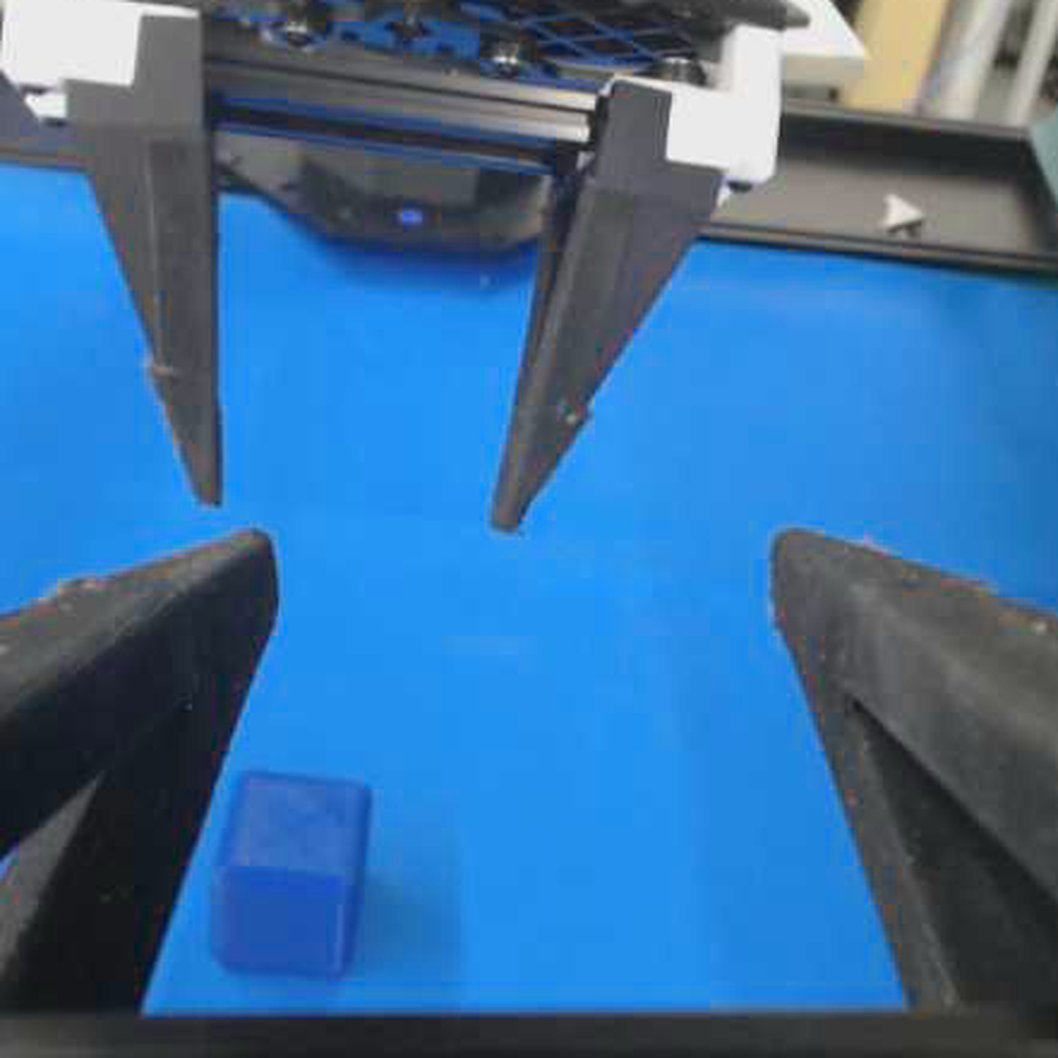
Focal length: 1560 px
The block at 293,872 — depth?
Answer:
About 15.9 in
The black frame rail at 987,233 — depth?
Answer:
About 33.8 in
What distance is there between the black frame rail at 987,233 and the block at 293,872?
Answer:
About 23.7 in
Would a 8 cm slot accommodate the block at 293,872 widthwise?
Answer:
Yes
